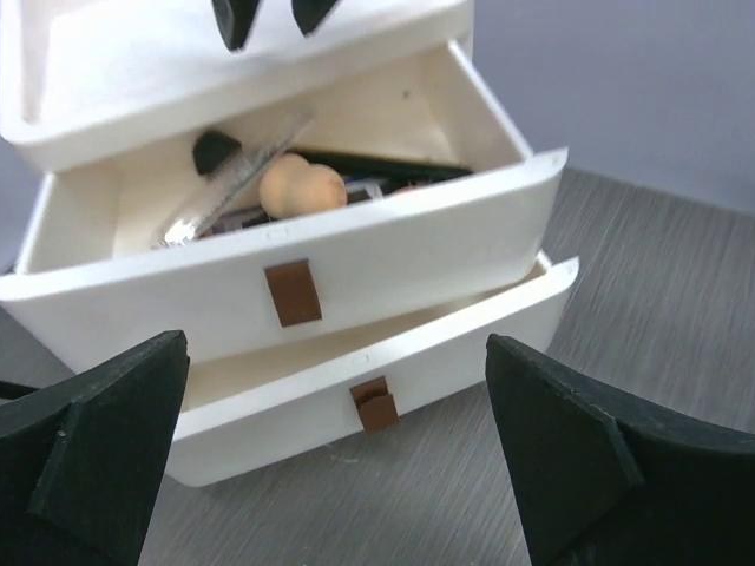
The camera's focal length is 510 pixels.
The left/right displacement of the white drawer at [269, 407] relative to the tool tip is 3.4 cm to the left.
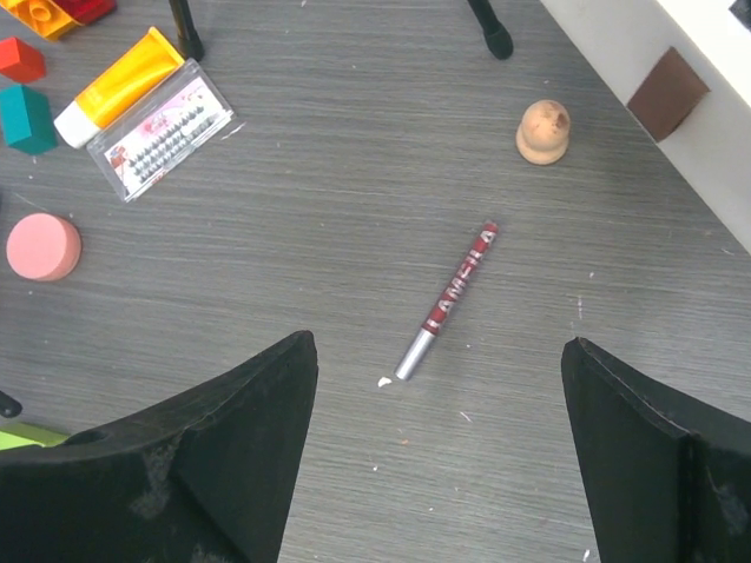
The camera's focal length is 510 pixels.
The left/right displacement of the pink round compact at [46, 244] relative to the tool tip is 32.3 cm to the left.
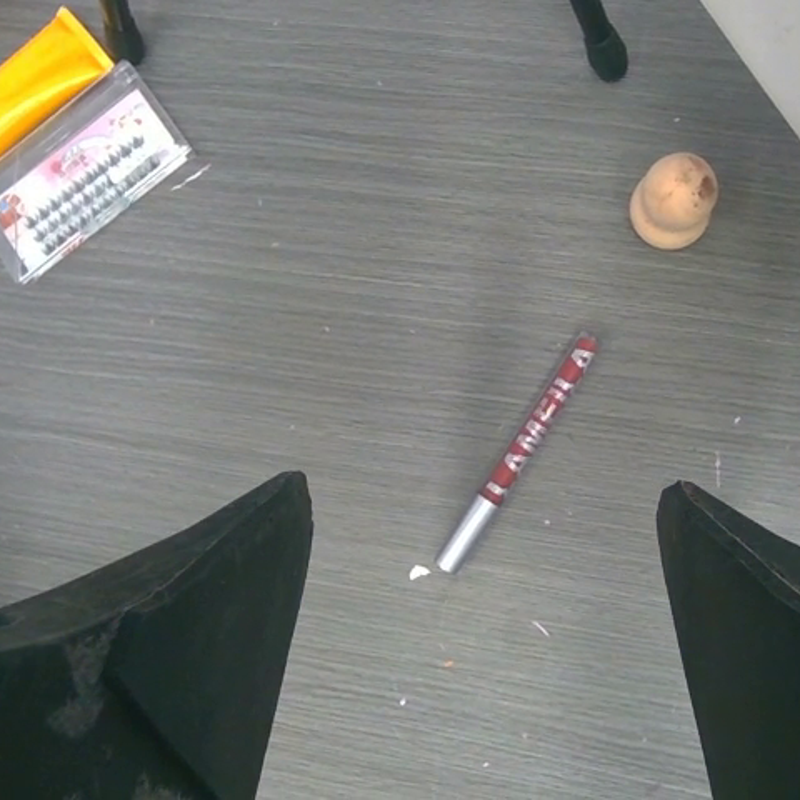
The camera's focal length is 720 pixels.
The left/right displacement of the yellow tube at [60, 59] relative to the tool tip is 22.9 cm to the left.
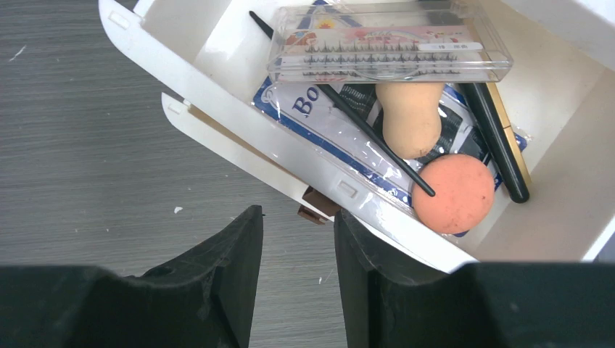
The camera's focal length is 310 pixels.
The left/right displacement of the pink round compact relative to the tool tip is 9.4 cm to the right.
